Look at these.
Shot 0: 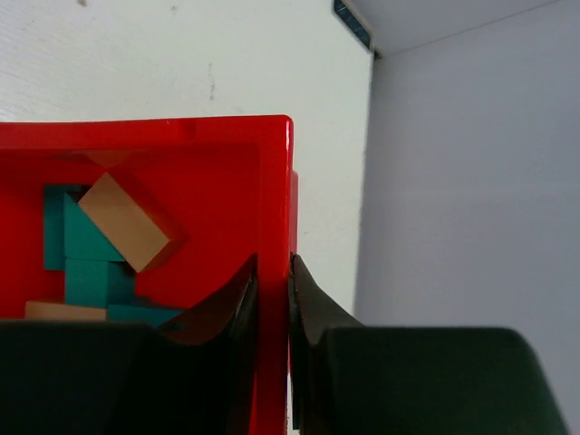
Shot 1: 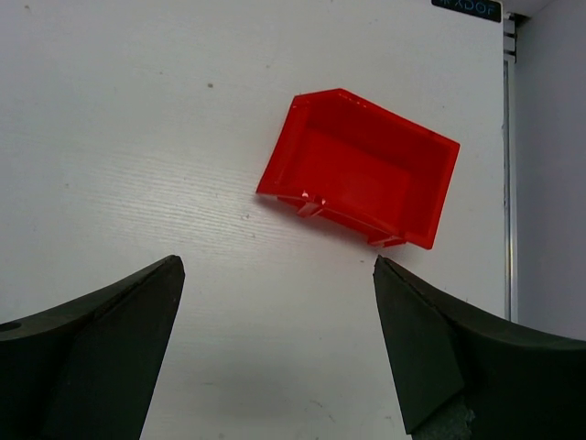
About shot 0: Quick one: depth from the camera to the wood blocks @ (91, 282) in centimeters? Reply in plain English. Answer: About 18 cm from the camera.
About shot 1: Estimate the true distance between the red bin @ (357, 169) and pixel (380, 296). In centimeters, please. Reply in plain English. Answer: 31 cm or so.
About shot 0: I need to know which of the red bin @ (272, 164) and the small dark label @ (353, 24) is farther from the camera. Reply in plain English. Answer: The small dark label, I'd say.
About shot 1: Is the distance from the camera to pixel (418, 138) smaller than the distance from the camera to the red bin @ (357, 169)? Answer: Yes
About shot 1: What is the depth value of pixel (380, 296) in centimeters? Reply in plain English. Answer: 14 cm, roughly.
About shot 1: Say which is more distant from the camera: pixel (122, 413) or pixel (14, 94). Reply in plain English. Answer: Pixel (14, 94) is the farther one.
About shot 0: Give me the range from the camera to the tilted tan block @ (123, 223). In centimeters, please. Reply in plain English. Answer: 18 cm or so.
